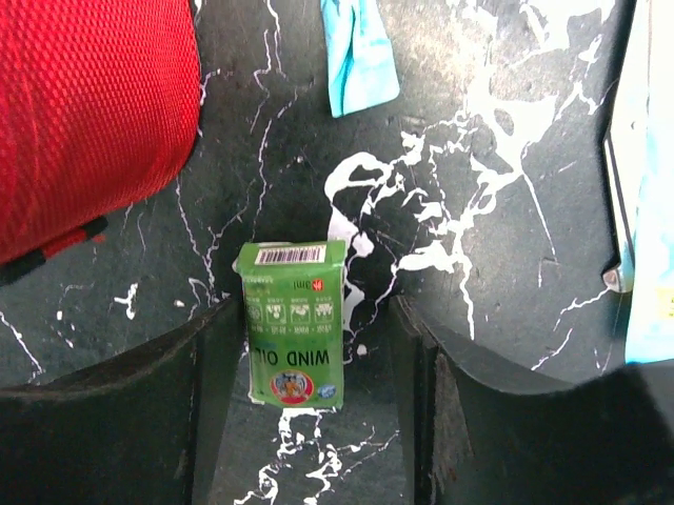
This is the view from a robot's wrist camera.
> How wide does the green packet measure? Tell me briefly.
Around 3.1 centimetres across.
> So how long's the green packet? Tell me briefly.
I make the green packet about 5.7 centimetres.
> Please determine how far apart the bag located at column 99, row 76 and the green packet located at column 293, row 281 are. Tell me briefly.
It comes to 7.3 centimetres.
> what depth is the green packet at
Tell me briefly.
12.7 centimetres from the camera.
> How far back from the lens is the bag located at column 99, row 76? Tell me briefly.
Roughly 7.4 centimetres.
